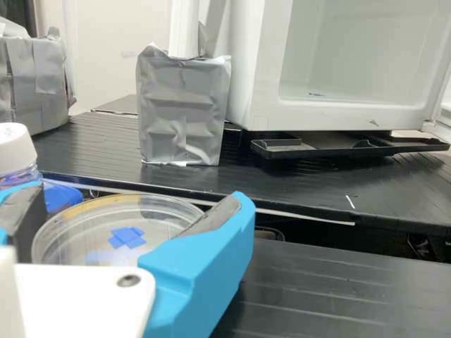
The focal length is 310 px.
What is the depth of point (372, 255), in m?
0.21
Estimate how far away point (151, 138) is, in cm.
33.5
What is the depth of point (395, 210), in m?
0.28
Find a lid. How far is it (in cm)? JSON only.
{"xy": [17, 151], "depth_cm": 23.5}
